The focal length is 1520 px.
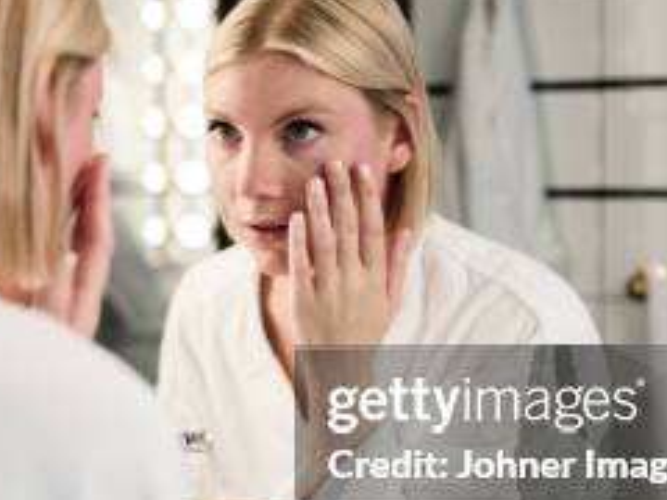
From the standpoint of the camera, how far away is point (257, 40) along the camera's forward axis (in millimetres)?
1217

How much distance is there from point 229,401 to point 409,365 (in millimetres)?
163

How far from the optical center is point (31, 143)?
2.71 ft

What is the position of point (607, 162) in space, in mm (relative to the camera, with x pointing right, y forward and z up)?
(200, 1154, 65)

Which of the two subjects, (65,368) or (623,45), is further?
(623,45)

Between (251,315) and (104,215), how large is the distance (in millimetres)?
215

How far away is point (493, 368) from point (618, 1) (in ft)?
0.97

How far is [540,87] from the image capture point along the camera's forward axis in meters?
1.17

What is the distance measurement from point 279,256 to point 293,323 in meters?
0.06

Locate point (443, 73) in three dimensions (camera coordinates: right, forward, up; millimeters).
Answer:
(84, 1193, 137)

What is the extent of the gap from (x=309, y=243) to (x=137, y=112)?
190mm

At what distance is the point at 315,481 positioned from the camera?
4.17ft

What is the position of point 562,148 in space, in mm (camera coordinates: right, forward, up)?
(170, 1169, 76)

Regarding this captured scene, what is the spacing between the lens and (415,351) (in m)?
1.22

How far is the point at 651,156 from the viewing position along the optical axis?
3.75 ft

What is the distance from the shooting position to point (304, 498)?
4.19ft

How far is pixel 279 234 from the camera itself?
3.98 ft

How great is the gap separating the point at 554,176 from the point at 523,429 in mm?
202

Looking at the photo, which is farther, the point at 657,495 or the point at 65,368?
the point at 657,495

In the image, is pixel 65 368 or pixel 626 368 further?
pixel 626 368

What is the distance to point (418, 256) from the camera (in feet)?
3.92
